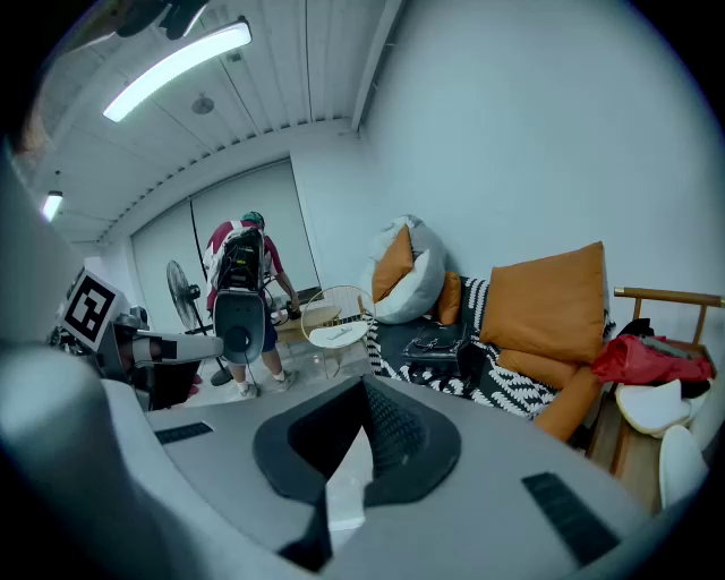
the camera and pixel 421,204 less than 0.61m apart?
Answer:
No
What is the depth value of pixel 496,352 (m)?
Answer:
Roughly 0.65m
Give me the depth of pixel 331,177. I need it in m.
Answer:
Roughly 1.99m
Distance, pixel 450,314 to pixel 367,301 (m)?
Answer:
Roughly 0.66m
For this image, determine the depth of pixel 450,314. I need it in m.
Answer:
Roughly 1.02m
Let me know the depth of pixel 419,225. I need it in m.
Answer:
Roughly 1.10m
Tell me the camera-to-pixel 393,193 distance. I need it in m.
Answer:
Roughly 1.69m
